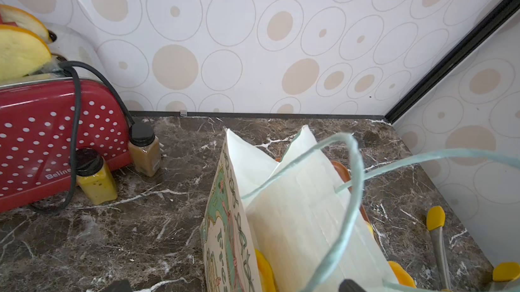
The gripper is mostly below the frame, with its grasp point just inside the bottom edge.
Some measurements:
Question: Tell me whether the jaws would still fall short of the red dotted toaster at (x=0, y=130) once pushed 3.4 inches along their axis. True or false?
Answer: True.

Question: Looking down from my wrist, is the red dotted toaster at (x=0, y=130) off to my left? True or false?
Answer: True.

